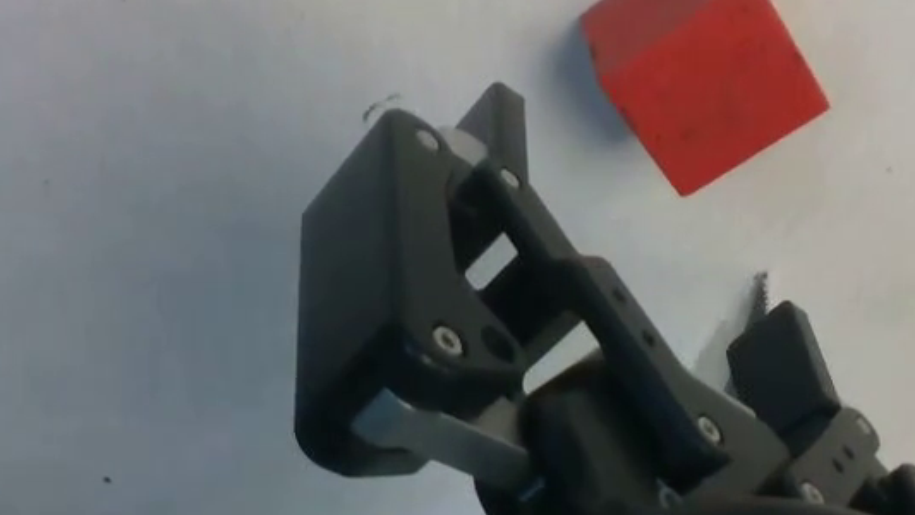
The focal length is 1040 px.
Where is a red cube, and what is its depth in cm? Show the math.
Position in the image: (699, 62)
Edge pixels: (620, 110), (776, 13)
Span in pixels = sqrt((776 - 620)^2 + (110 - 13)^2) = 184 px
Physical span ≈ 4.8 cm
Distance = focal length * physical span / span in pixels = 1040 * 4.8 / 184 = 27.1 cm
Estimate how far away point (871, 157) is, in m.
0.368
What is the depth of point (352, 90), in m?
0.345
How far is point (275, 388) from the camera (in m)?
0.423
